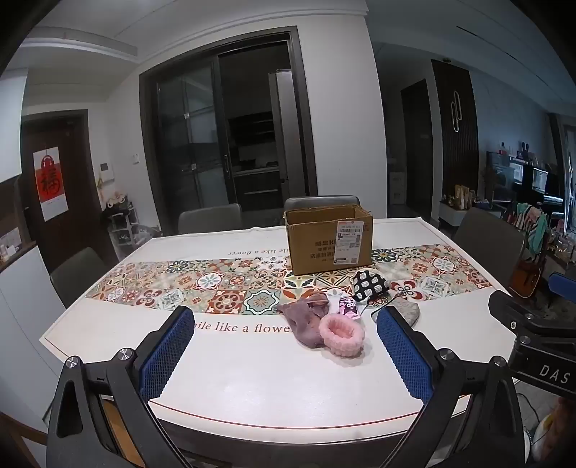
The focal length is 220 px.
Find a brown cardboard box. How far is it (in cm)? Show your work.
Location: (310, 228)
Edges: (288, 243), (371, 231)
Size in pixels = √((371 - 288)² + (243 - 231)²) = 84 px
Real size ≈ 22.6 cm
Depth = focal length · real size / size in pixels = 220 · 22.6 / 84 = 59.2 cm
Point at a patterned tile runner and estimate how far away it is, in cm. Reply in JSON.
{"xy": [424, 272], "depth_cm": 53.2}
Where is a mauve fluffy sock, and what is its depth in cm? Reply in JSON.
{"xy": [302, 314], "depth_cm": 41.1}
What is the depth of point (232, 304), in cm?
52.6
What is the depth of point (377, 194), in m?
1.665
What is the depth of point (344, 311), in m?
0.413
